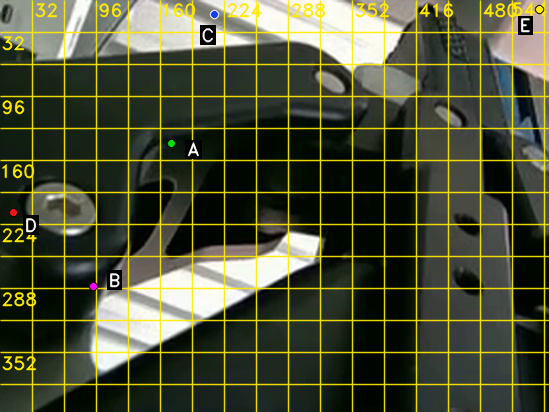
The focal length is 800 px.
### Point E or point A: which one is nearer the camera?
Point A

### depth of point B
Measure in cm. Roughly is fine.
8 cm

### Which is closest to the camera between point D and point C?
Point D

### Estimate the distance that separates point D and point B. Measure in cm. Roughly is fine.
1 cm

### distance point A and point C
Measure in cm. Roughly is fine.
30 cm

